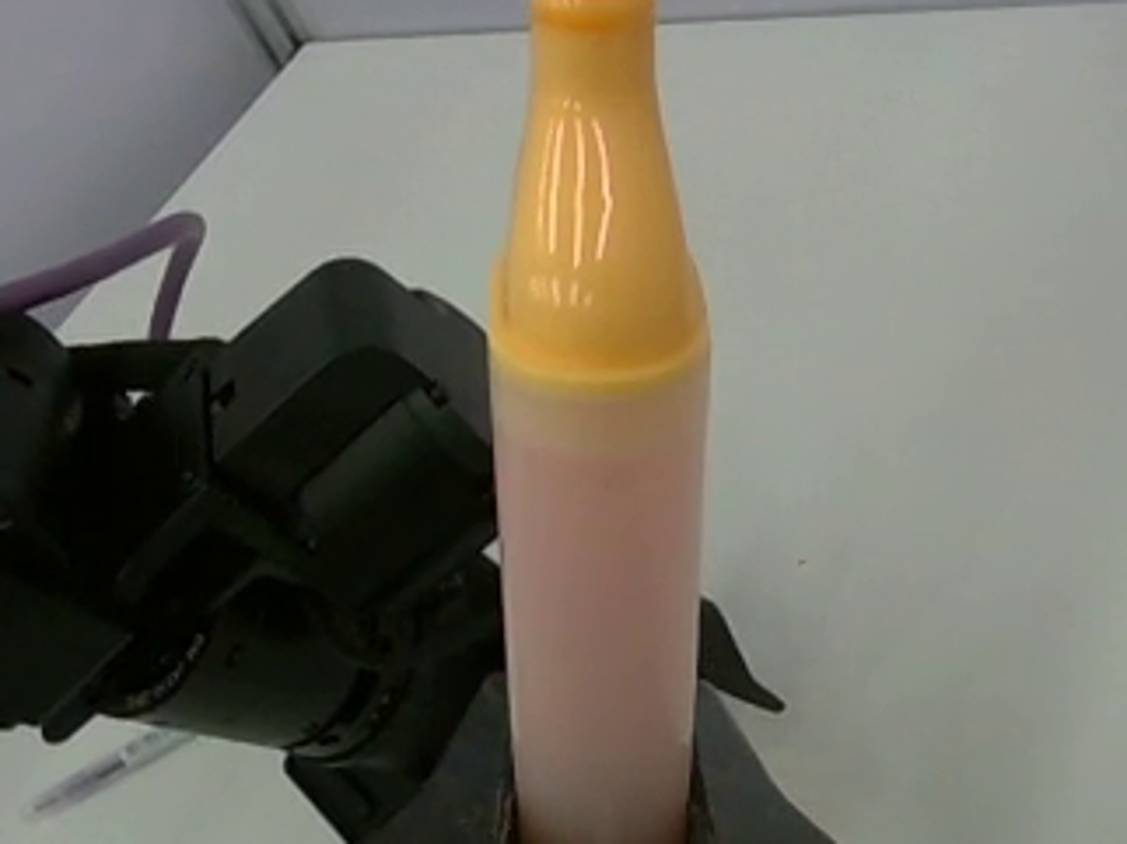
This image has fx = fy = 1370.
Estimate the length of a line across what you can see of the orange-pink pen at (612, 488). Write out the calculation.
True span ~ 1.3 cm
Endpoints: (498, 488), (701, 488)
Apparent span = 701 - 498 = 203 px
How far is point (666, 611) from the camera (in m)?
0.094
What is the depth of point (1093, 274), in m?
0.559
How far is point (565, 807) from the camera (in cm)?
10.3
